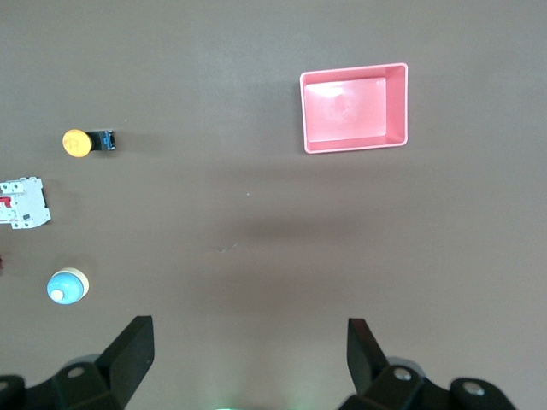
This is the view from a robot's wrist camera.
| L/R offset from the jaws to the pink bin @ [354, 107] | right by 137 millimeters |
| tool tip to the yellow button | 425 millimeters |
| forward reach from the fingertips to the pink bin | 371 millimeters |
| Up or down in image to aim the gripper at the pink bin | up |
